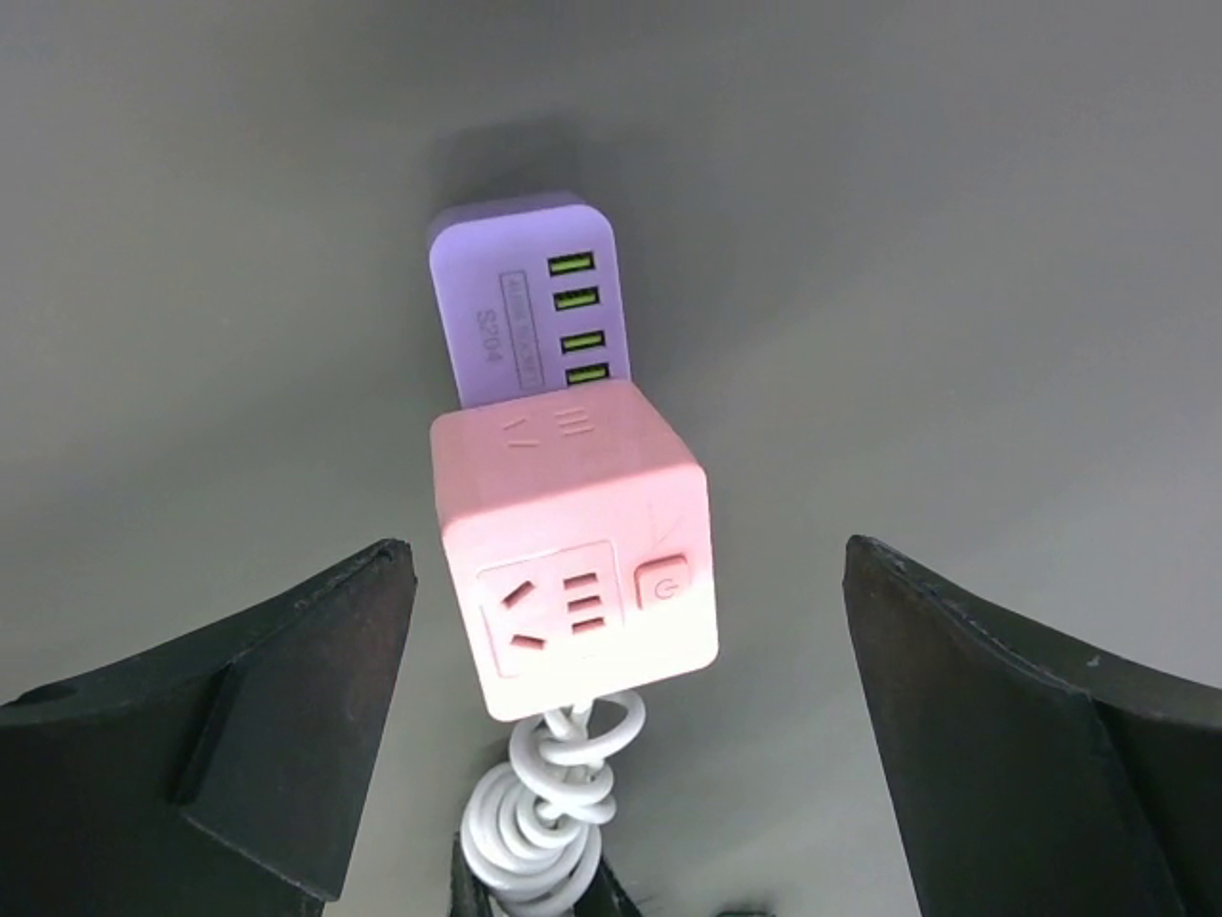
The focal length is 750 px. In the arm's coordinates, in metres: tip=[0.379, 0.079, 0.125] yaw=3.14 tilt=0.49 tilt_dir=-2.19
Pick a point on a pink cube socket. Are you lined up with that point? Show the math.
Pink cube socket: pixel (569, 491)
Where the gripper would land: (612, 530)
Gap right in the image ≈ -0.008 m
Gap up in the image ≈ 0.009 m
Image right, in the arm's axes = (cos(yaw), sin(yaw)) = (cos(3.14), sin(3.14)) = (-1.000, 0.002)
Image up, in the arm's axes = (-sin(yaw), cos(yaw)) = (-0.002, -1.000)
Move = gap right × image right + gap up × image up = -0.008 × (-1.000, 0.002) + 0.009 × (-0.002, -1.000) = (0.008, -0.009) m
New position = tip + move = (0.379, 0.079) + (0.008, -0.009) = (0.387, 0.070) m
Distance to move = √(0.008² + (-0.009)²) = 0.012 m
Lined up (within 0.02 m)? 0.012 < 0.02, so yes
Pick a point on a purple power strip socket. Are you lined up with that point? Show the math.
Purple power strip socket: pixel (524, 268)
Where the gripper would land: (612, 530)
Gap right in the image ≈ -0.006 m
Gap up in the image ≈ 0.043 m
Image right, in the arm's axes = (cos(yaw), sin(yaw)) = (cos(3.14), sin(3.14)) = (-1.000, 0.002)
Image up, in the arm's axes = (-sin(yaw), cos(yaw)) = (-0.002, -1.000)
Move = gap right × image right + gap up × image up = -0.006 × (-1.000, 0.002) + 0.043 × (-0.002, -1.000) = (0.006, -0.043) m
New position = tip + move = (0.379, 0.079) + (0.006, -0.043) = (0.385, 0.036) m
Distance to move = √(0.006² + (-0.043)²) = 0.043 m
Lined up (within 0.02 m)? 0.043 ≥ 0.02, so no
